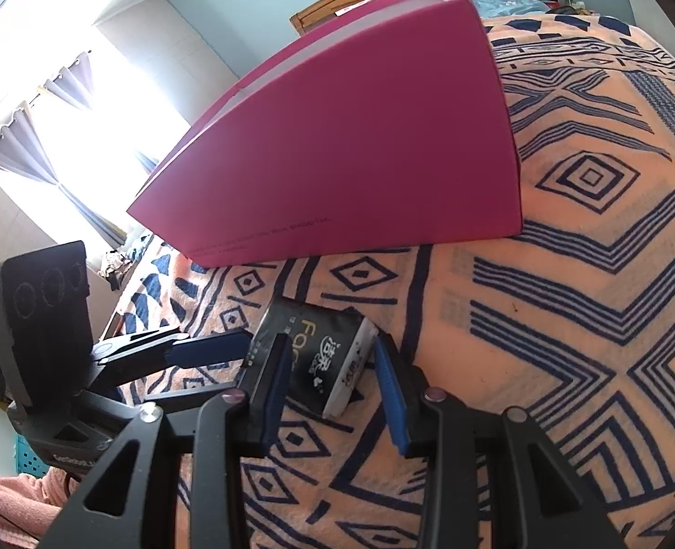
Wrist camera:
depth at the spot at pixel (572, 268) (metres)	0.091
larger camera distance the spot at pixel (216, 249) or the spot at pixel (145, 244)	spot at pixel (145, 244)
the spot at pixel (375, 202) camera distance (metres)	0.126
